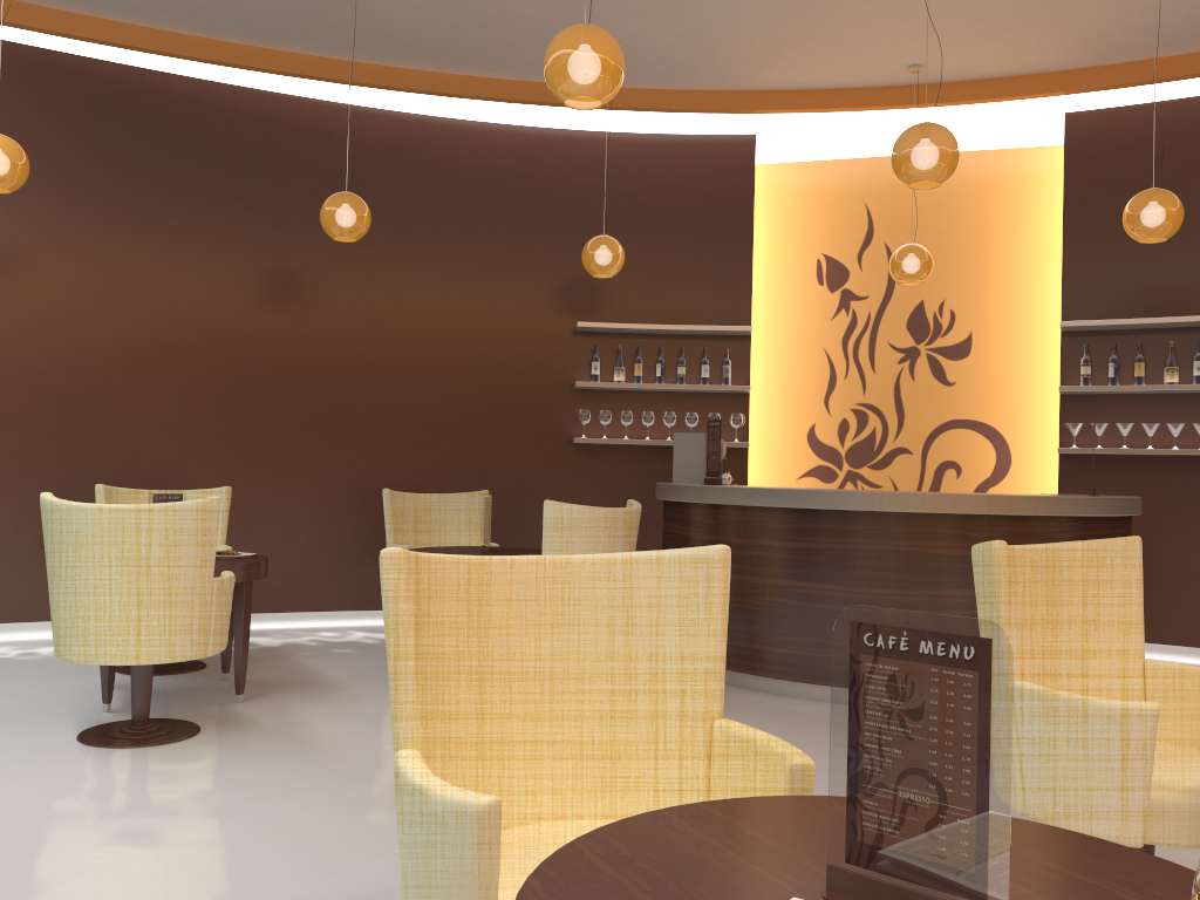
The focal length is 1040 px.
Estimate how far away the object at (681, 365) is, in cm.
790.6
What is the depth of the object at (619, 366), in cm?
791.5
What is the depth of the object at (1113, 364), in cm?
707.7
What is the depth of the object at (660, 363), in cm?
791.3
